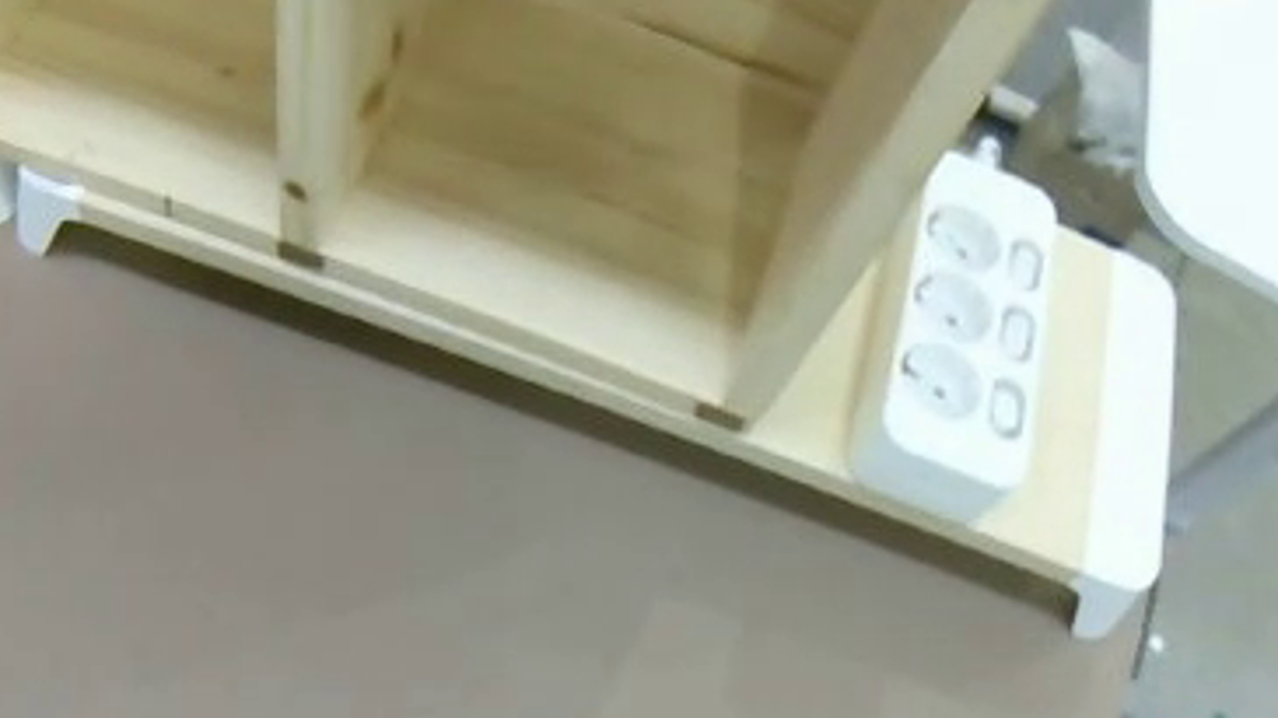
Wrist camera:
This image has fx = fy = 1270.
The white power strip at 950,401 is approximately 0.078 meters in width.
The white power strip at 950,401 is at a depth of 0.522 meters.
